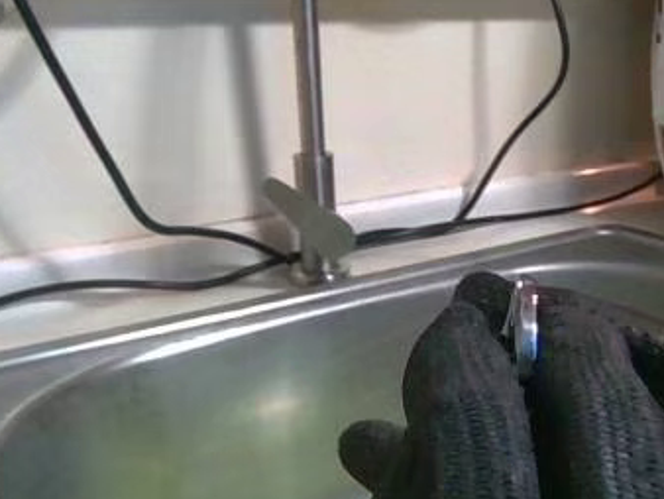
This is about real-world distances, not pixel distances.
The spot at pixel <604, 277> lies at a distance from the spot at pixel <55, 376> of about 38 centimetres.
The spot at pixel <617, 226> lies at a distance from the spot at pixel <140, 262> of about 38 centimetres.
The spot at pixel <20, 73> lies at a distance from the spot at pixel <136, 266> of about 14 centimetres.
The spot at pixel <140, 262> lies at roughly 56 centimetres from the camera.
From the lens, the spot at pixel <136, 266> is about 56 centimetres away.
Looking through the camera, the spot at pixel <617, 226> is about 65 centimetres away.
